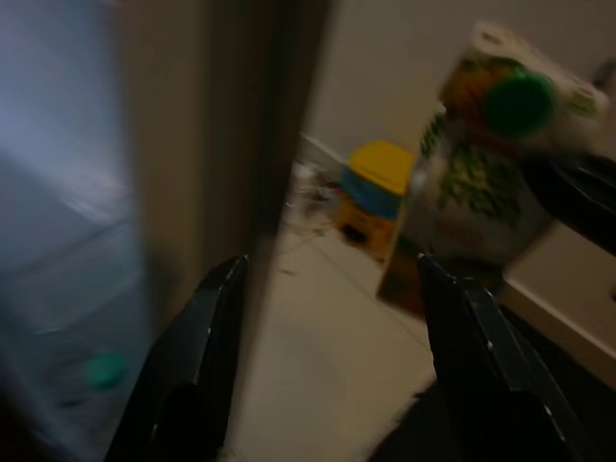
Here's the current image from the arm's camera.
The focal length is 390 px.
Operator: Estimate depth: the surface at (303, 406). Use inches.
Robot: Its depth is about 34.1 in.
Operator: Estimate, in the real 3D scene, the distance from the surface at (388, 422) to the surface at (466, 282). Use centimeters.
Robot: ~90.9 cm
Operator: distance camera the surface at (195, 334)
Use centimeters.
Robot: 7.3 cm from the camera.
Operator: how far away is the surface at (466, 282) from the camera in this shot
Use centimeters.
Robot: Around 8.5 cm.
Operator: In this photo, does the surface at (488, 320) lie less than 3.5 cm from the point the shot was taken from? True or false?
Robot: False
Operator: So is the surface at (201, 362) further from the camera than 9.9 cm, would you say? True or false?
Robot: False
